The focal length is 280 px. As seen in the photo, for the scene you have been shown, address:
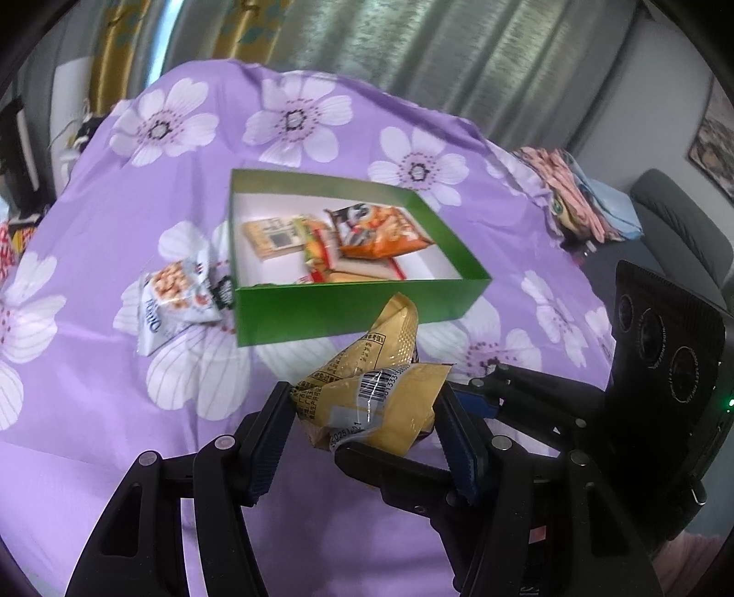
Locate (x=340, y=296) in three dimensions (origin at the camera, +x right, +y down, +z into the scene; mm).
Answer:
(-19, -13, 220)

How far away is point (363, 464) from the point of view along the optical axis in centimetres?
9.3

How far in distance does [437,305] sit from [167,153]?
1.758 feet

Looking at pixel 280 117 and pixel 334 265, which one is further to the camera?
pixel 280 117

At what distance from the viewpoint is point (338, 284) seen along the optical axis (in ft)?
0.685

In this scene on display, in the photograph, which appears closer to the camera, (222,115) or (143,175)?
(143,175)

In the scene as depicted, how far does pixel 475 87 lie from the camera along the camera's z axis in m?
0.820

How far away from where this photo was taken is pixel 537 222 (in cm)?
67.9

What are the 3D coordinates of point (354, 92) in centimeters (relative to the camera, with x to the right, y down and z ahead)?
(-2.1, -47.8, 47.4)

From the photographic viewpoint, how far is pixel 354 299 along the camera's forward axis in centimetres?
23.1

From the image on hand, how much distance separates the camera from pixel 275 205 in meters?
0.340

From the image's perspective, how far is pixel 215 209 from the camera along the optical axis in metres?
0.319

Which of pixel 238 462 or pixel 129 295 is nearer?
pixel 238 462

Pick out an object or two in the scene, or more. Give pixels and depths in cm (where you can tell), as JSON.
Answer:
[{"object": "green box", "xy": [348, 312], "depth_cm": 24.4}, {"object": "crumpled gold snack packet", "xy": [380, 391], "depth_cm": 10.0}, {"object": "purple floral cloth", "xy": [114, 207]}, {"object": "grey chair", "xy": [678, 216]}, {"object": "white peanut packet", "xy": [176, 299], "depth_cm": 17.8}]

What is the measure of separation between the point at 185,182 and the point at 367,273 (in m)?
0.313

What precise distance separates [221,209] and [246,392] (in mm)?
257

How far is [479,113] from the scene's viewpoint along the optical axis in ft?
2.974

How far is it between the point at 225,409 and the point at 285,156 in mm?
522
